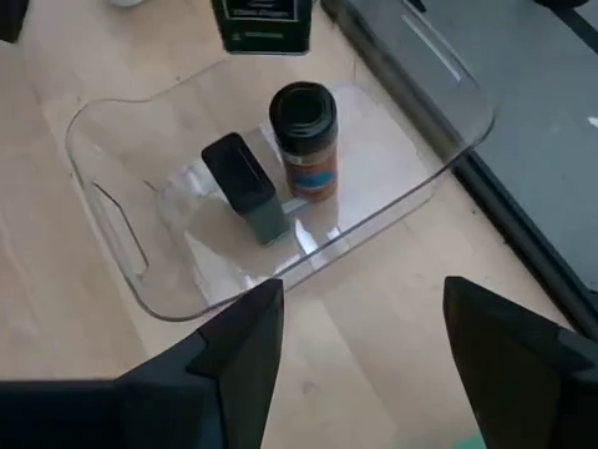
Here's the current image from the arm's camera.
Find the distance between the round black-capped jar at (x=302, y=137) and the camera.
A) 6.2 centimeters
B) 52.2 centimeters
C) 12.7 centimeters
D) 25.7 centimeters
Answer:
D
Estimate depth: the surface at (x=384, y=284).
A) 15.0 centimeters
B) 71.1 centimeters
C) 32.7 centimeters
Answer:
C
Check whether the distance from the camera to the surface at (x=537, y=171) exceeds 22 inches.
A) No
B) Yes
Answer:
B
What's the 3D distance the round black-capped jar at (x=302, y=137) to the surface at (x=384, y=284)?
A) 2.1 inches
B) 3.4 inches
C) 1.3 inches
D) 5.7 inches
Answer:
D
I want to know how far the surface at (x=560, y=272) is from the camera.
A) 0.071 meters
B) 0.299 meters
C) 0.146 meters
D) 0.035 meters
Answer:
B
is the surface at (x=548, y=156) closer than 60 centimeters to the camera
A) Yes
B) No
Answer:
B
